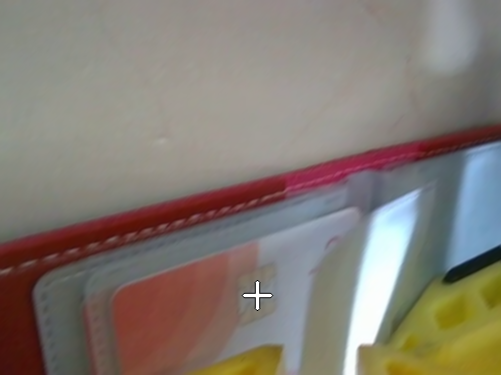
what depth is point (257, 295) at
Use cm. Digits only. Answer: 10.1
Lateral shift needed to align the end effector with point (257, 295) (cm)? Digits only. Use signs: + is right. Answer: -1.3
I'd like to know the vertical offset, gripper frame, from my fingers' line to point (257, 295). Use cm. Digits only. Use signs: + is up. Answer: 0.7
